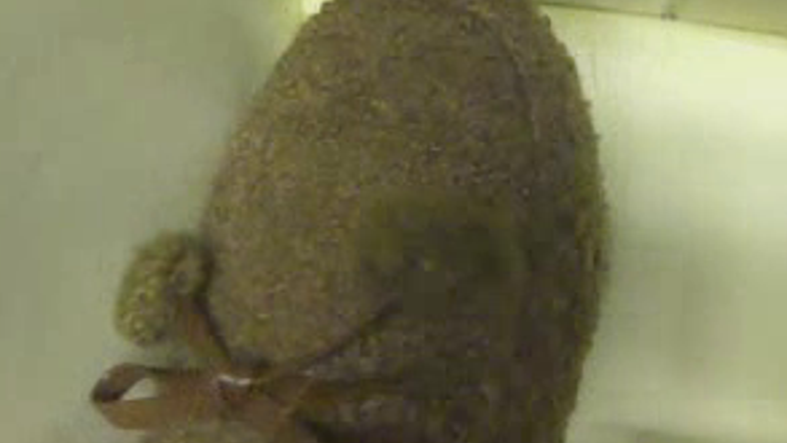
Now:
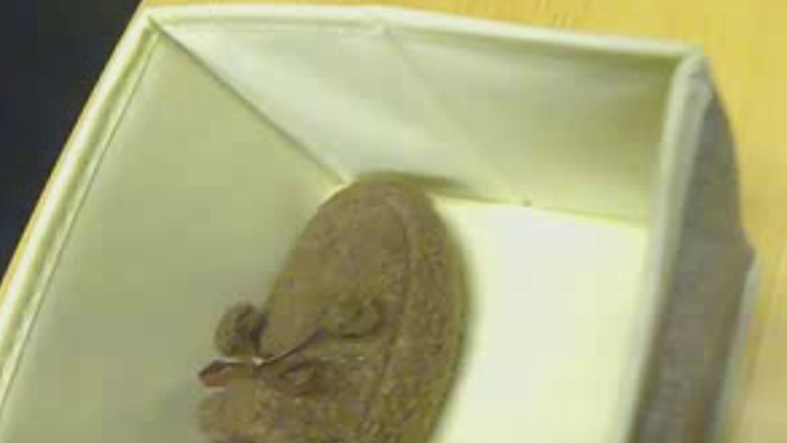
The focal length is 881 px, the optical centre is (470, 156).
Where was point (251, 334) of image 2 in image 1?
[191, 298]
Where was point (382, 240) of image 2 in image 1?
[471, 91]
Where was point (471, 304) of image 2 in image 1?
[606, 223]
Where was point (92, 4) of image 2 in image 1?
out of view
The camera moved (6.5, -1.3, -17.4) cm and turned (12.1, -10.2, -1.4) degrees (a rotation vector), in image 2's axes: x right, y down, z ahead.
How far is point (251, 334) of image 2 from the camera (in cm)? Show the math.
Same point in image 1: (191, 298)
Lens distortion: too large to triangulate
Depth ≈ 33.8 cm
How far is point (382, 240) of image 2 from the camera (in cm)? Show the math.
Same point in image 1: (471, 91)
Lens distortion: too large to triangulate
Depth ≈ 33.1 cm
